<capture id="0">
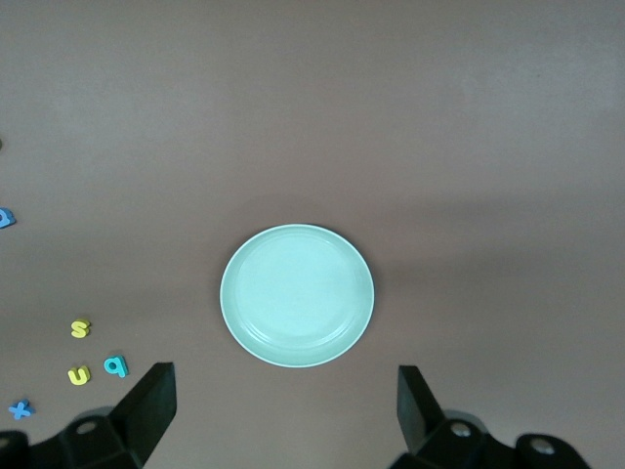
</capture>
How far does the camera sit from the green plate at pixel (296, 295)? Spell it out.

Five hundred eleven millimetres

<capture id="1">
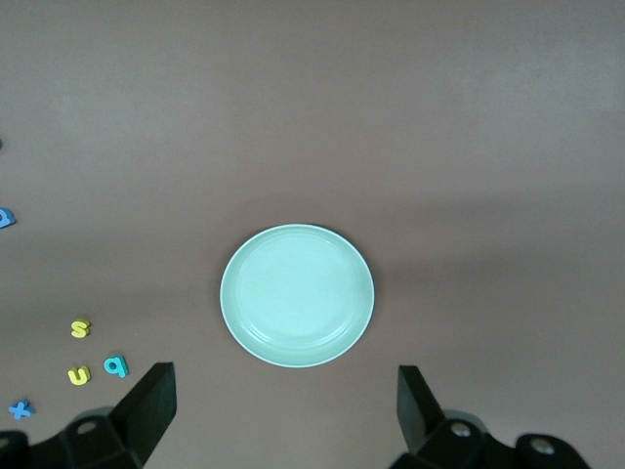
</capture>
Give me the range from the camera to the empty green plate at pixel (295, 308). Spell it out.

Five hundred fifteen millimetres

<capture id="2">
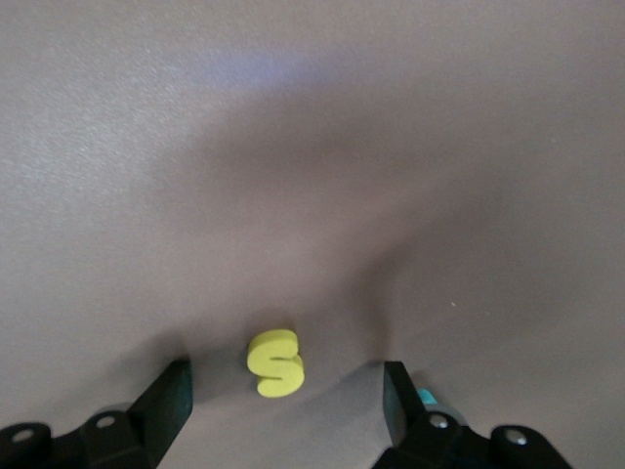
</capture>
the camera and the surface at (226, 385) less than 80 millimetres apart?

No

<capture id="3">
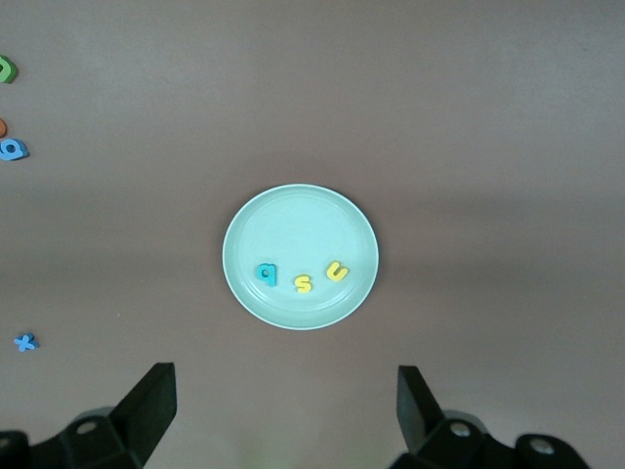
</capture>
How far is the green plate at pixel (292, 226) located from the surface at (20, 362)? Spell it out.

Four hundred sixty-four millimetres

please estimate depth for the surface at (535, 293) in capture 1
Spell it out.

Five hundred eighteen millimetres

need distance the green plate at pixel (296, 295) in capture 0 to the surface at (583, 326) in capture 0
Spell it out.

Four hundred ten millimetres

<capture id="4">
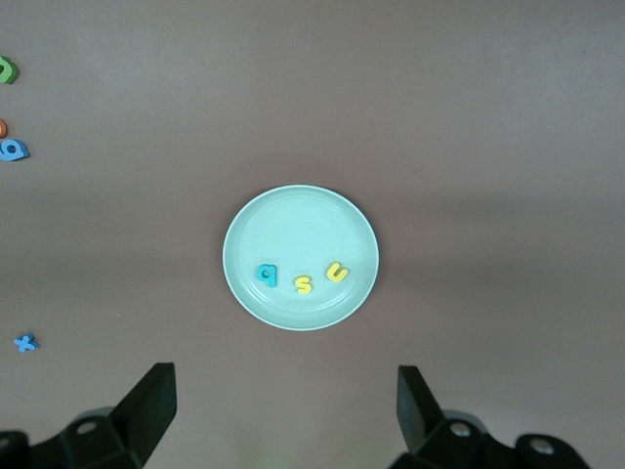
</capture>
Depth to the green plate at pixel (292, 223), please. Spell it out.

Four hundred ninety millimetres

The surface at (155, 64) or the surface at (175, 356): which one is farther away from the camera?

The surface at (175, 356)

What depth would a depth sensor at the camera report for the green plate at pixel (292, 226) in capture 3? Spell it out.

Four hundred ninety-two millimetres

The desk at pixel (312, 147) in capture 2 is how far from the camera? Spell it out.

One hundred thirty-one millimetres

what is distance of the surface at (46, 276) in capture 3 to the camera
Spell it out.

Five hundred twenty millimetres

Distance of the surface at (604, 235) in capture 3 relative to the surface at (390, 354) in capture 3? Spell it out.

Three hundred twenty-six millimetres

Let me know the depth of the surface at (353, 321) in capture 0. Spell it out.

Five hundred thirteen millimetres

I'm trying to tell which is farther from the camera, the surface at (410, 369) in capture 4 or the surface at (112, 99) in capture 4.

The surface at (112, 99) in capture 4

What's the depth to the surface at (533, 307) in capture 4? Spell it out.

Five hundred twenty-two millimetres

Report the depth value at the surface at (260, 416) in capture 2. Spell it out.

One hundred fifty-six millimetres

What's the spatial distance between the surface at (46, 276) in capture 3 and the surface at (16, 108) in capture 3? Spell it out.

Two hundred twenty millimetres

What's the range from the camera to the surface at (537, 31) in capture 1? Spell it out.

Four hundred forty-one millimetres

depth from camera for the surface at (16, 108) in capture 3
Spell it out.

Four hundred fifty-five millimetres

